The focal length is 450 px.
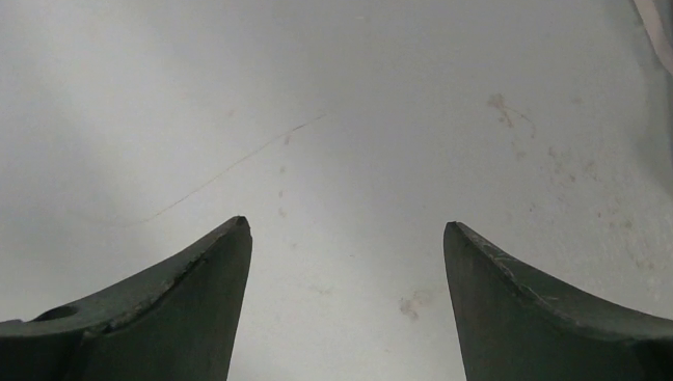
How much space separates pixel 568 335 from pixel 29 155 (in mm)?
298

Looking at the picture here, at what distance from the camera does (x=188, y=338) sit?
0.320ft

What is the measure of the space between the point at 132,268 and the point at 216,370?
0.645 ft

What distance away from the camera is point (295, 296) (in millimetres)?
303

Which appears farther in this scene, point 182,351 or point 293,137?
point 293,137

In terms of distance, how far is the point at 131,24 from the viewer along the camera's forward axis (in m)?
0.26

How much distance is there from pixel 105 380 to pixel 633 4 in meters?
0.35

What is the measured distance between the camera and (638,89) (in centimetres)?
29.4

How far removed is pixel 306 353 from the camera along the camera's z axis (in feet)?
1.03

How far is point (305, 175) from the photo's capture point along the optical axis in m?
0.29

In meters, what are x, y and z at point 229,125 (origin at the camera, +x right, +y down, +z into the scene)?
(-0.065, -0.040, 0.274)

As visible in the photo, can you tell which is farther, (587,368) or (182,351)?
(182,351)

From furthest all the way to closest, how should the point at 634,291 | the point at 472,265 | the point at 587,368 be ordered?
the point at 634,291
the point at 472,265
the point at 587,368

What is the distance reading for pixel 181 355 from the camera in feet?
0.31

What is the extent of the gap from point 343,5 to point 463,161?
125mm

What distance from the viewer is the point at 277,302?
0.995ft

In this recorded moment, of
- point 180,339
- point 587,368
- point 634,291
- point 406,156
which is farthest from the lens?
point 634,291

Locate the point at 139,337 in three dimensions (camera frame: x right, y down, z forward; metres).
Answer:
(-0.033, 0.024, 0.076)

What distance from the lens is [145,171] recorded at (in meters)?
0.28

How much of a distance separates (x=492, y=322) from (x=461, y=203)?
0.21 m

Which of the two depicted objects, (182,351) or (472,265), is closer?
(182,351)

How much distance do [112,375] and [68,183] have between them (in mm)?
244

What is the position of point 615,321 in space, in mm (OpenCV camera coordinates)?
(44, 21, 69)
